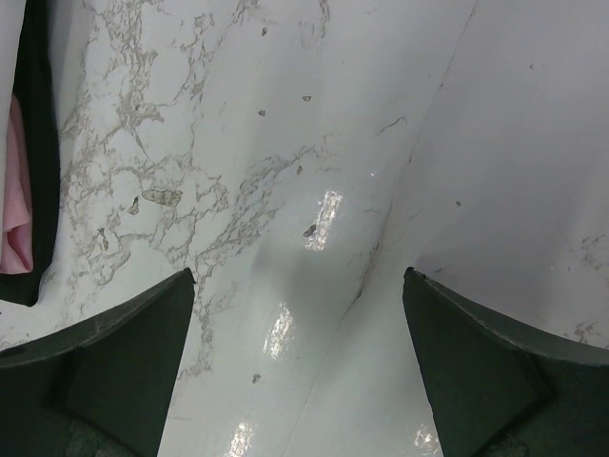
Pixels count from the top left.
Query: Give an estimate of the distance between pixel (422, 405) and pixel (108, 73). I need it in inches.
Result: roughly 9.2 in
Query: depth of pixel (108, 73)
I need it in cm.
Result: roughly 20.8 cm
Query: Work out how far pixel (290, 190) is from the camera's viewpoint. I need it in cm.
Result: roughly 17.0 cm
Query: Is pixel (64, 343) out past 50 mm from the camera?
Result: yep
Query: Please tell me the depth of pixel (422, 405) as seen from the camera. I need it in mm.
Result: roughly 154 mm
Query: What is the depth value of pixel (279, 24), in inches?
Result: roughly 6.6 in
